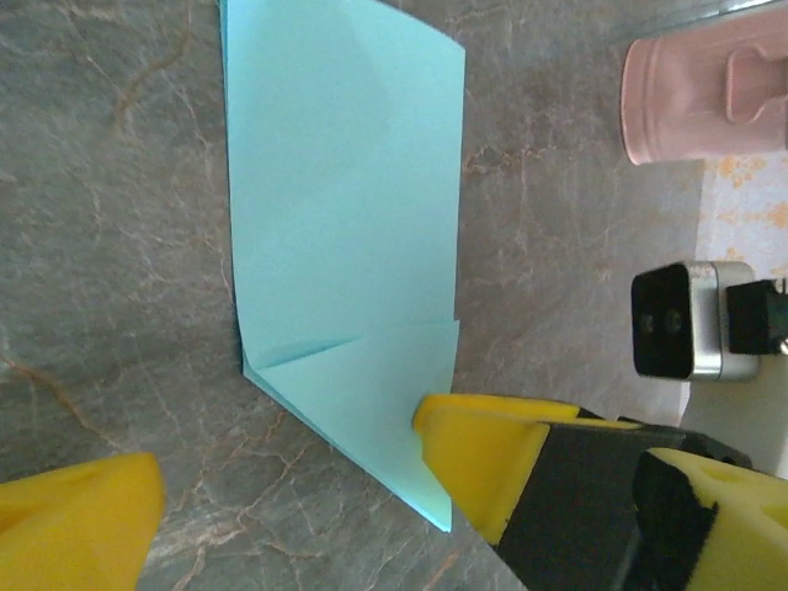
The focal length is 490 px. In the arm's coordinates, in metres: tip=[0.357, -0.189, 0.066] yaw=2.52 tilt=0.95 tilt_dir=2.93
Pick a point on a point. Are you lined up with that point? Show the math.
Point: pixel (371, 408)
Spot straight below the gripper: (235, 415)
Offset right in the image ≈ 0.050 m
Offset up in the image ≈ -0.011 m
Image right, in the arm's axes = (cos(yaw), sin(yaw)) = (cos(2.52), sin(2.52)) = (-0.813, 0.582)
Image up, in the arm's axes = (-sin(yaw), cos(yaw)) = (-0.582, -0.813)
Move = offset right × image right + offset up × image up = 0.050 × (-0.813, 0.582) + (-0.011) × (-0.582, -0.813) = (-0.034, 0.038) m
New position = tip + move = (0.357, -0.189) + (-0.034, 0.038) = (0.323, -0.151) m
Distance to move = √((-0.034)² + 0.038²) = 0.051 m
Lined up (within 0.02 m)? 0.051 ≥ 0.02, so no
